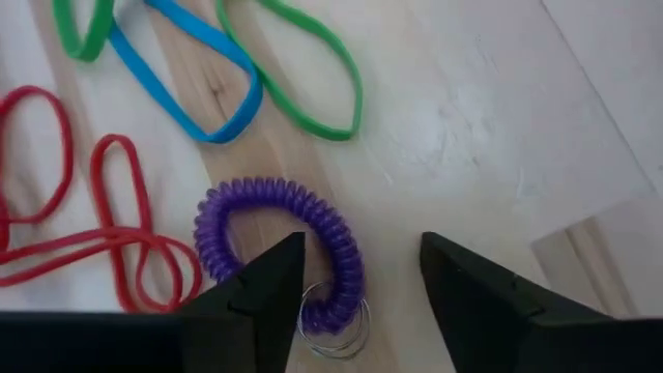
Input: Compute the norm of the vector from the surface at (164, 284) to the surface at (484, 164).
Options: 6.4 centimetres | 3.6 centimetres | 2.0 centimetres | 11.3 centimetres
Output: 11.3 centimetres
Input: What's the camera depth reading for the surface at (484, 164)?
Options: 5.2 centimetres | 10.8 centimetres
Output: 10.8 centimetres
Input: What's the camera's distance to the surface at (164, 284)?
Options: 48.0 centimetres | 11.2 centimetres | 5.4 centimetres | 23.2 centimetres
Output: 11.2 centimetres
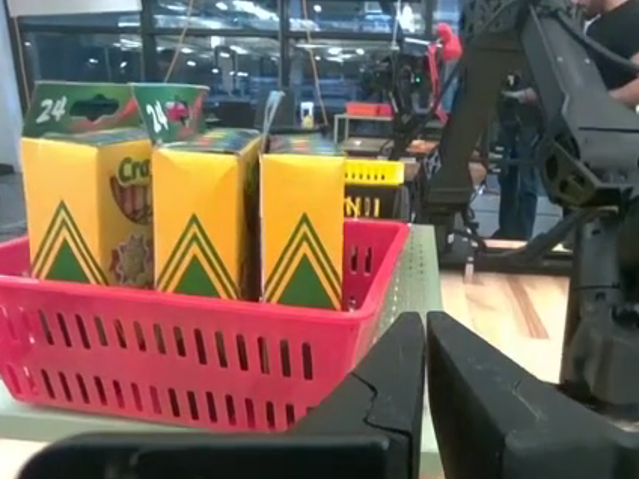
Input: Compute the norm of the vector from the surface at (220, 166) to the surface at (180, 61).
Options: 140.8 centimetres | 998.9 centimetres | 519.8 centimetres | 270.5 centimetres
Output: 519.8 centimetres
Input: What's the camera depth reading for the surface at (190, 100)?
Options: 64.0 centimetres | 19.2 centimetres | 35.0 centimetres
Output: 19.2 centimetres
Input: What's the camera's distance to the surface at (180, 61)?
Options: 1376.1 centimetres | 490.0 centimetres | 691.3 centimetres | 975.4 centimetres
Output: 490.0 centimetres
